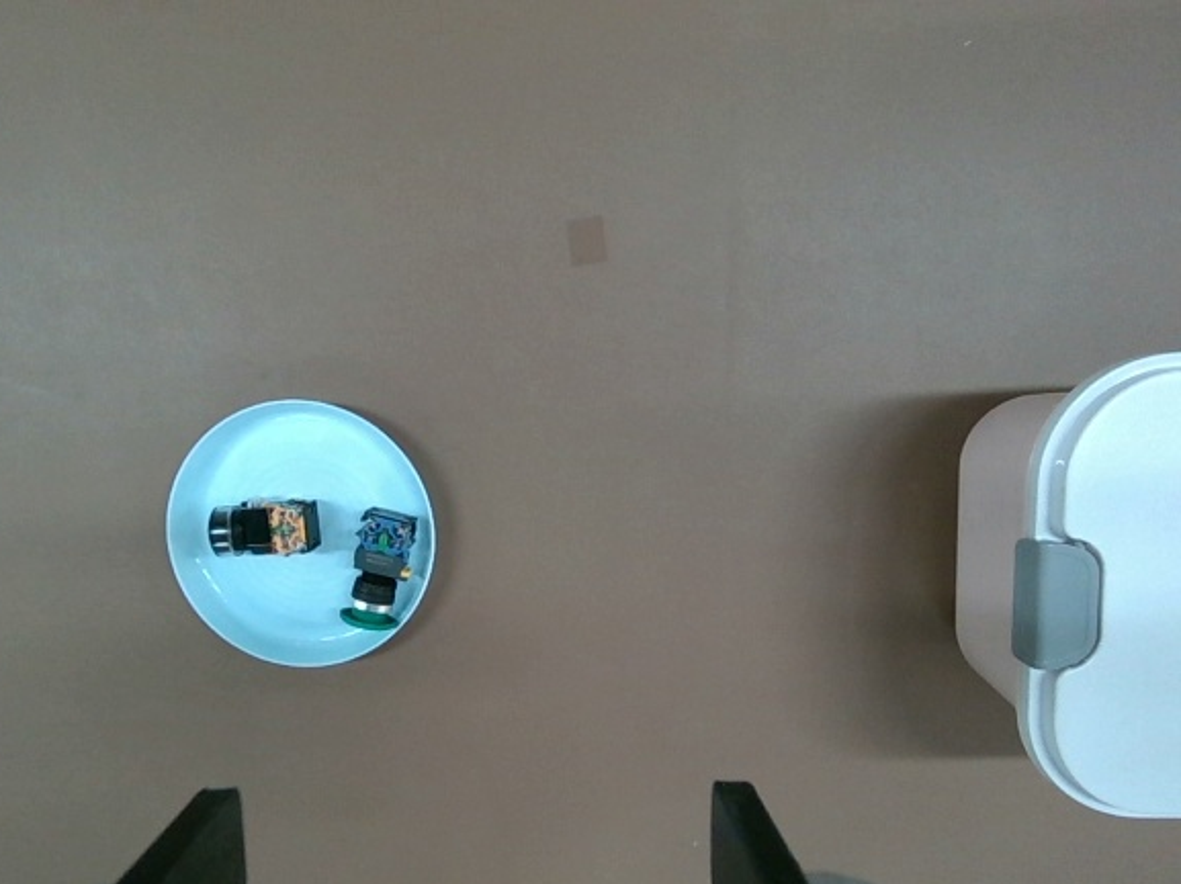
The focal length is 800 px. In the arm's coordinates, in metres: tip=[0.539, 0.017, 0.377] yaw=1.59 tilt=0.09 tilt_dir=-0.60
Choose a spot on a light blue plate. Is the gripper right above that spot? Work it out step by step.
Light blue plate: at (273, 604)
Where the gripper would land: (546, 502)
Offset right in the picture ≈ -0.193 m
Offset up in the picture ≈ -0.069 m
Picture right, in the arm's axes = (cos(yaw), sin(yaw)) = (cos(1.59), sin(1.59)) = (-0.019, 1.000)
Picture up, in the arm's axes = (-sin(yaw), cos(yaw)) = (-1.000, -0.019)
Move = offset right × picture right + offset up × picture up = -0.193 × (-0.019, 1.000) + (-0.069) × (-1.000, -0.019) = (0.073, -0.192) m
Goal = tip + move = (0.539, 0.017) + (0.073, -0.192) = (0.612, -0.175) m
Length of the move = √(0.073² + (-0.192)²) = 0.205 m
Lined up (within 0.02 m)? 0.205 ≥ 0.02, so no
